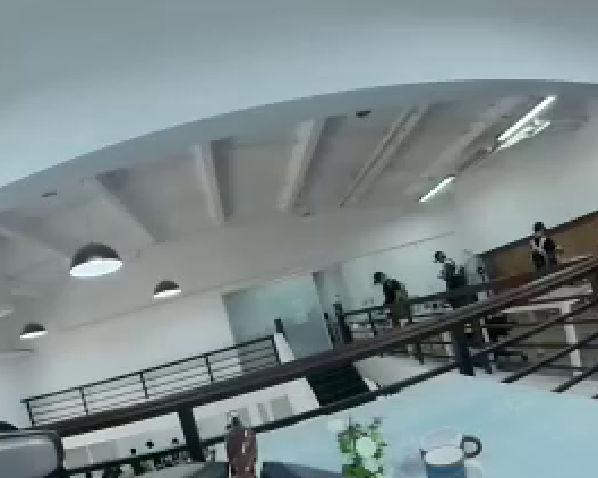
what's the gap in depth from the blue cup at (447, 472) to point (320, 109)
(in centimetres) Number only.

133

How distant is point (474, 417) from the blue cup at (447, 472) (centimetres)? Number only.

43

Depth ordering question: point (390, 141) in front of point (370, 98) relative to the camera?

no

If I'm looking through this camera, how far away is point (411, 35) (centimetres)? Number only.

198

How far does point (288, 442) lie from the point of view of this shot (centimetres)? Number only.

107

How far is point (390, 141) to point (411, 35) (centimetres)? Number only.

361

